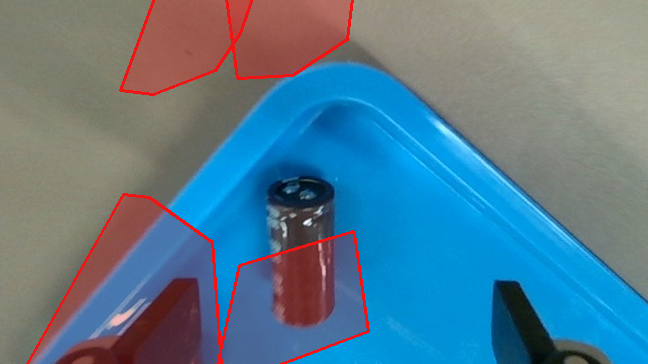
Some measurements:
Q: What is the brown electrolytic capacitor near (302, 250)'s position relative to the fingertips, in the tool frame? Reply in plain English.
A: Go 2.1 centimetres left, 0.4 centimetres up and 4.3 centimetres forward.
